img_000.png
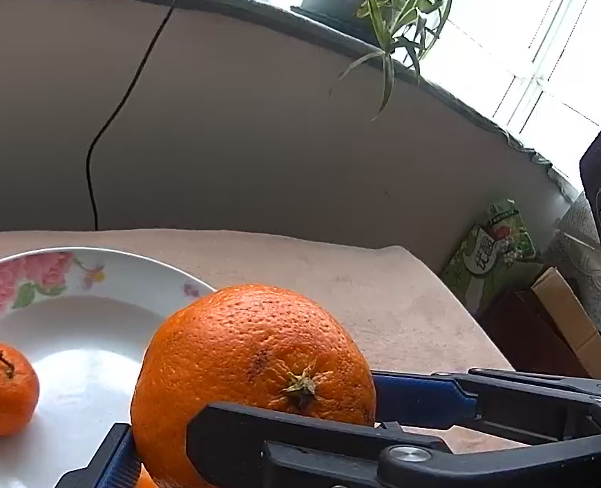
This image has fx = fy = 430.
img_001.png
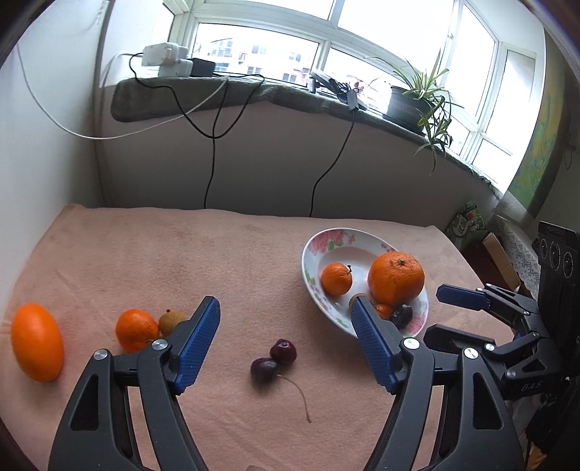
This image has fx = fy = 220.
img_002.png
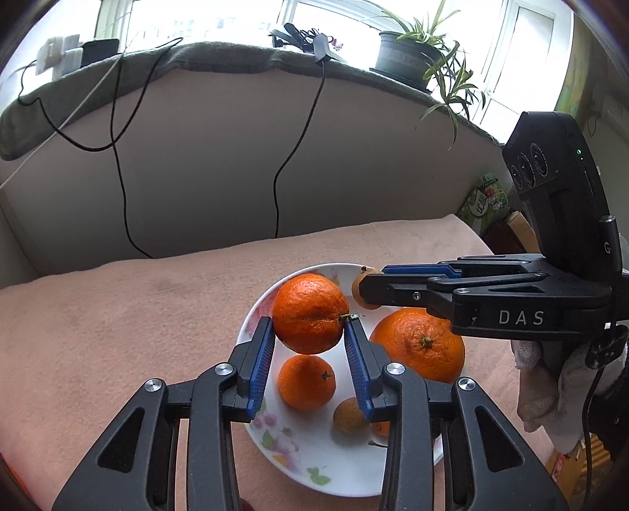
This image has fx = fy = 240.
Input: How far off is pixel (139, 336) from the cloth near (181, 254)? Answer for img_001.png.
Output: 4.9in
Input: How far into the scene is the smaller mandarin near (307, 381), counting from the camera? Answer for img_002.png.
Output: 5.0in
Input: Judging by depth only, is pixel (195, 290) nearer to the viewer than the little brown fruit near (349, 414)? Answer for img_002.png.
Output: Nope
